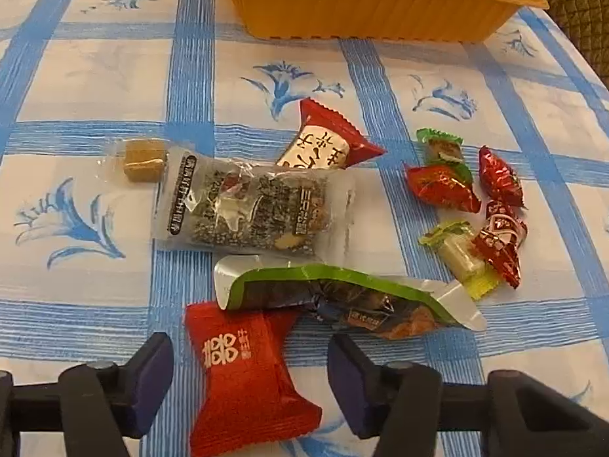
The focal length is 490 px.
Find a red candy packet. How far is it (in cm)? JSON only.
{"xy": [248, 380], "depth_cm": 16.3}
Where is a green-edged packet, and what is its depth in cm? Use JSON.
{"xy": [343, 298], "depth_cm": 18.5}
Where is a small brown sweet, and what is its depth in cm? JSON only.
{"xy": [141, 160], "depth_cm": 23.9}
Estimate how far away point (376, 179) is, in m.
0.26
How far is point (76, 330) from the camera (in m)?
0.19
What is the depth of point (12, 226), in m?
0.22
